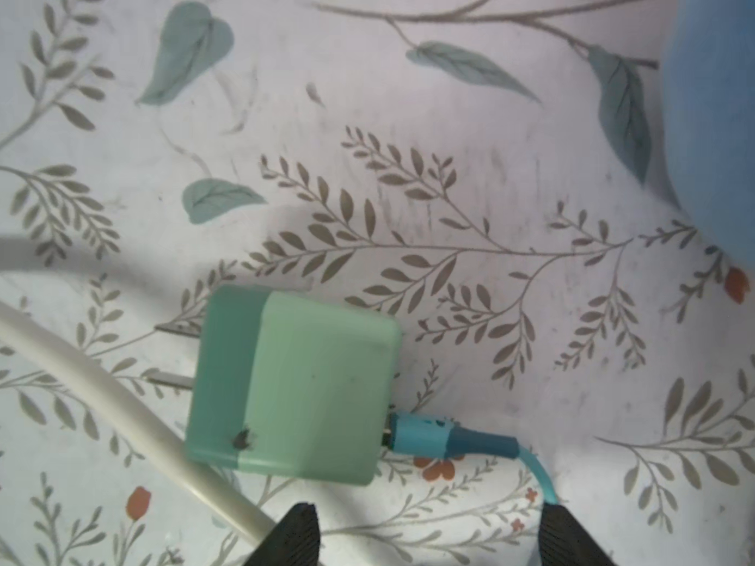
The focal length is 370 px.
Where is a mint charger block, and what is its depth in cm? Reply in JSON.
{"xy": [294, 384], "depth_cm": 8.7}
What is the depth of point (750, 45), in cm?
6.4
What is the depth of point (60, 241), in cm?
10.7
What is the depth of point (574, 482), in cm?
11.9
